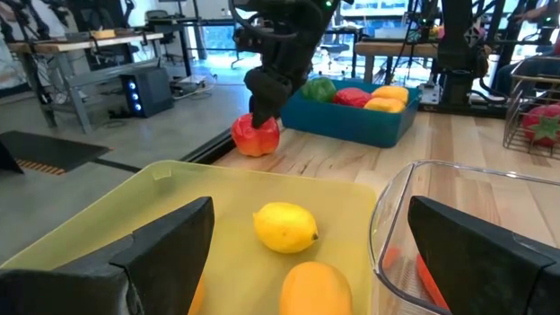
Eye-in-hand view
<question>depth of the spot at pixel (461, 138)
Tell me briefly.</question>
<answer>About 526 mm from the camera.</answer>
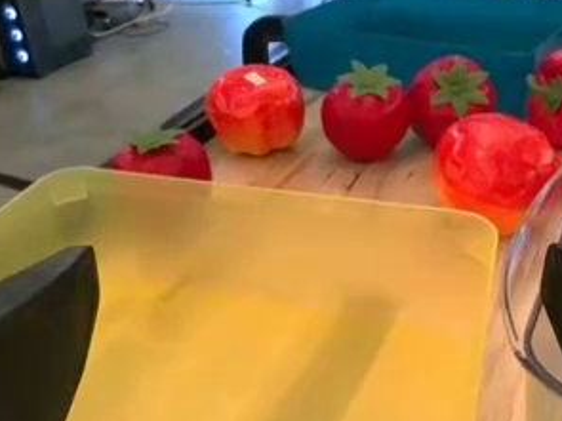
<question>depth of the spot at pixel (10, 100)
Tell me briefly.</question>
<answer>About 3059 mm from the camera.</answer>
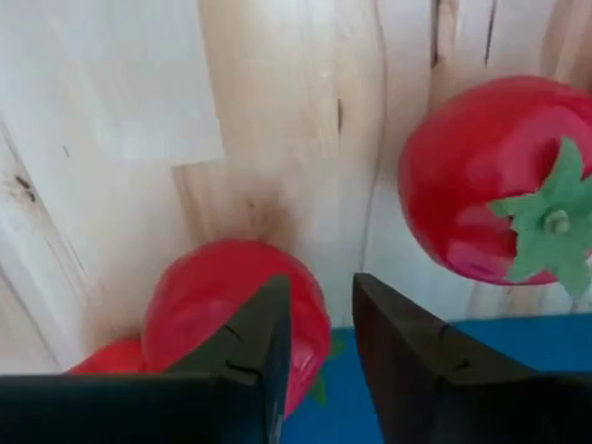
<question>depth of the spot at pixel (514, 28)
Tell me briefly.</question>
<answer>About 145 mm from the camera.</answer>
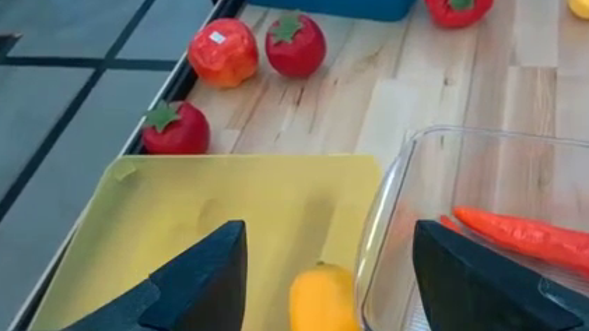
<question>depth of the spot at pixel (167, 219)
Tell me briefly.</question>
<answer>About 452 mm from the camera.</answer>
